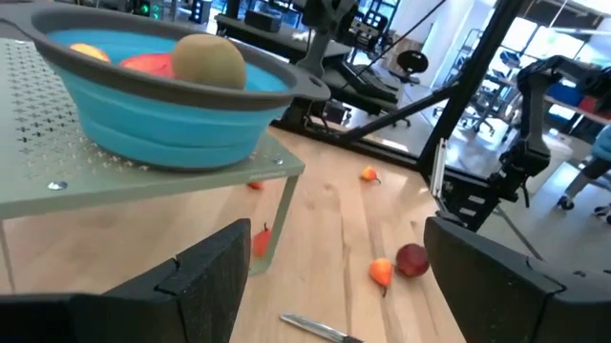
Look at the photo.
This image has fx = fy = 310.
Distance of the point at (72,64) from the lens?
16.5 cm.
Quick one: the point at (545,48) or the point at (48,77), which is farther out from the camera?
The point at (545,48).
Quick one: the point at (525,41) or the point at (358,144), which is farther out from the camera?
The point at (525,41).
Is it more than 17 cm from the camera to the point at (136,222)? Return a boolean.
True
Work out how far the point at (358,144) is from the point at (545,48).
554.8 cm.
